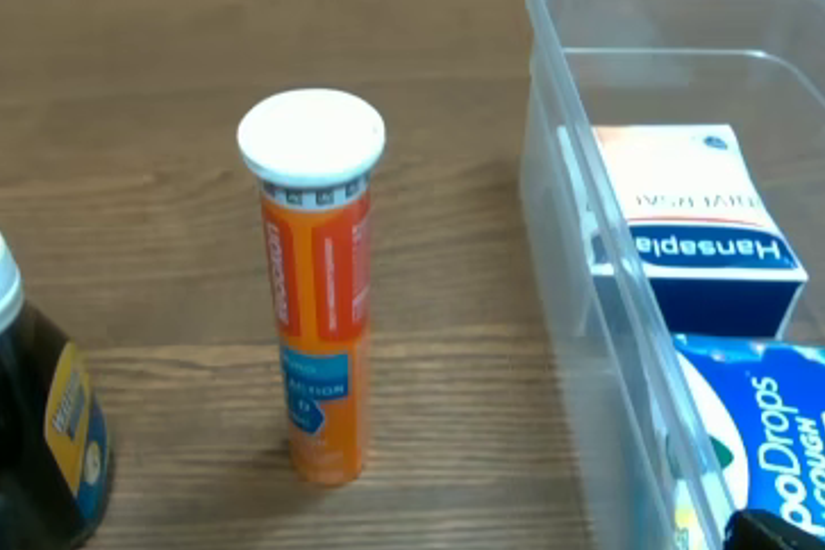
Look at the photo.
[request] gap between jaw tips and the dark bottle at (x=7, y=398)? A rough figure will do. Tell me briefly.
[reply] Straight-line range from the fingertips to the dark bottle at (x=7, y=398): 133 mm.
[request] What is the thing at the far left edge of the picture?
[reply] A dark bottle with a yellow and blue label
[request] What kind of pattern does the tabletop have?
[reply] It has a brown wood-grain pattern with darker and lighter streaks.
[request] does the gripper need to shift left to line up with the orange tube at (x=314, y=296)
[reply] yes
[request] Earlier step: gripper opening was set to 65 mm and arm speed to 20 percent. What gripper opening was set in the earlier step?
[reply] 65 mm
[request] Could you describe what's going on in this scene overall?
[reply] An orange tube with a white lid stands on a brown wooden surface, with a dark bottle partly visible to its left. On the right is a clear plastic bin holding a white and navy Hansaplast box and a blue packet of cough drops.
